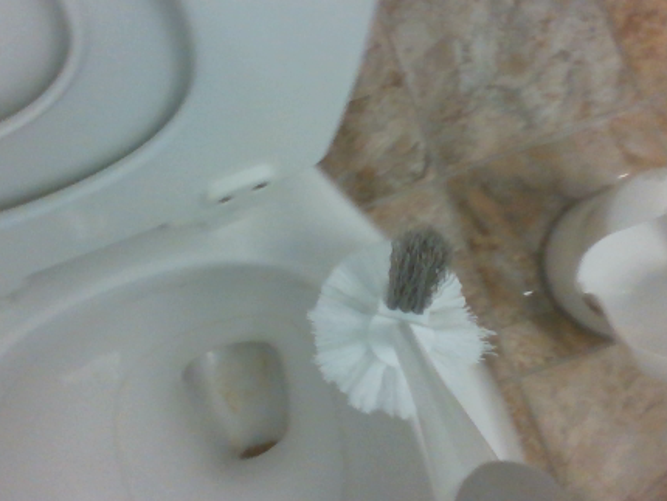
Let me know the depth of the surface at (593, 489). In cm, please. Looks like 84.4cm.
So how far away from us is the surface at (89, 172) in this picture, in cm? It's about 44.5cm away.
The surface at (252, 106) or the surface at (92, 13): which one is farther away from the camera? It's the surface at (252, 106).
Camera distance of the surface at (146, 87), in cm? 39.8cm, roughly.
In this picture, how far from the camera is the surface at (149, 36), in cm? Close to 37.0cm.
